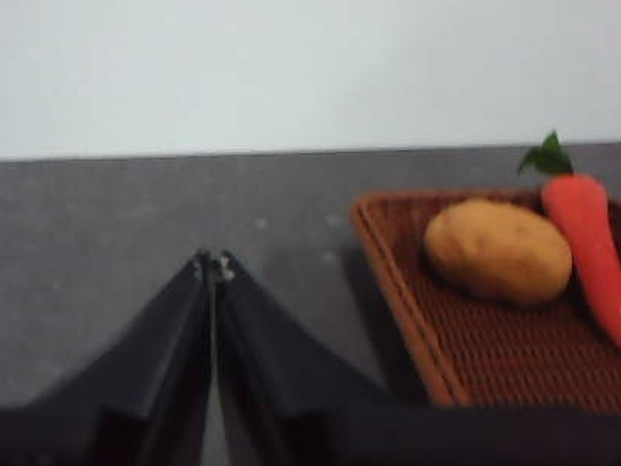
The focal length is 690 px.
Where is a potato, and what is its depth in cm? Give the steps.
Location: (496, 249)
Edge pixels: (488, 297), (508, 204)
Size in pixels = √((508 − 488)² + (297 − 204)²) = 95 px
Actual size ≈ 6.2 cm
Depth = focal length × actual size / size in pixels = 690 × 6.2 / 95 = 45.0 cm
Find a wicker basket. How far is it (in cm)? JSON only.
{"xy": [479, 351], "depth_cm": 41.2}
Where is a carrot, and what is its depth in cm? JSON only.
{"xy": [574, 198], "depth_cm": 47.4}
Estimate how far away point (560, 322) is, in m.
0.44
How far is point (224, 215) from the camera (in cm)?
63.3
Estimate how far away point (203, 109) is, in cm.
77.8
